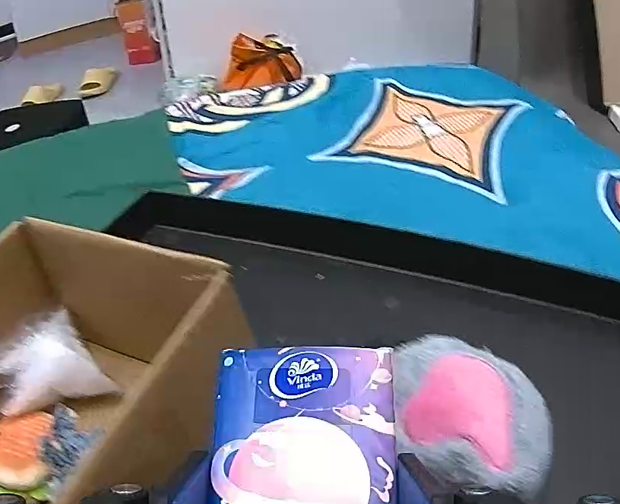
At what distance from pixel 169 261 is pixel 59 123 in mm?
1124

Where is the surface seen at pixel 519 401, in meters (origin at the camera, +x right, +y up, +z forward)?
(0.087, -0.060, 0.217)

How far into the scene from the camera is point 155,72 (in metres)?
1.945

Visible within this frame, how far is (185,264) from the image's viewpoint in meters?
0.267

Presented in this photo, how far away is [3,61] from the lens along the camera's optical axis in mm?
2483

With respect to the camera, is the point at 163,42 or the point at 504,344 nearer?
the point at 504,344

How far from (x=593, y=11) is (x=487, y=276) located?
1.624 ft

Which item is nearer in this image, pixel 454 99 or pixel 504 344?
pixel 504 344

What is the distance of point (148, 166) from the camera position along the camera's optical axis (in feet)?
1.800

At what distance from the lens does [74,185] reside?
542 mm

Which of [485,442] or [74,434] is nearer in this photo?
[485,442]

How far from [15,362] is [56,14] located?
2654mm

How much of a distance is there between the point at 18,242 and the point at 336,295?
0.207m

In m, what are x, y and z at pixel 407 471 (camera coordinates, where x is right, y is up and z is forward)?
(0.021, -0.045, 0.110)

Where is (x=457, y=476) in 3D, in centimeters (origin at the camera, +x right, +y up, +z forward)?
(6.0, -8.9, 21.1)

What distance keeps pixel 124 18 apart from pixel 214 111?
1.639m

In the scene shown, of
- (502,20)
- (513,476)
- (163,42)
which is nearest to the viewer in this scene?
(513,476)

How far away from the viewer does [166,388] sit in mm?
218

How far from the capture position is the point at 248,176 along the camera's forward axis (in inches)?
20.36

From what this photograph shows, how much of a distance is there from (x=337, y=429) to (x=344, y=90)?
22.22 inches

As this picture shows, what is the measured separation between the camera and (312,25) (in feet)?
5.031

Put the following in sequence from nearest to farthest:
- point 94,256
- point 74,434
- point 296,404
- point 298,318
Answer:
point 296,404
point 74,434
point 94,256
point 298,318

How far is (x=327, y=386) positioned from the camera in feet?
0.419
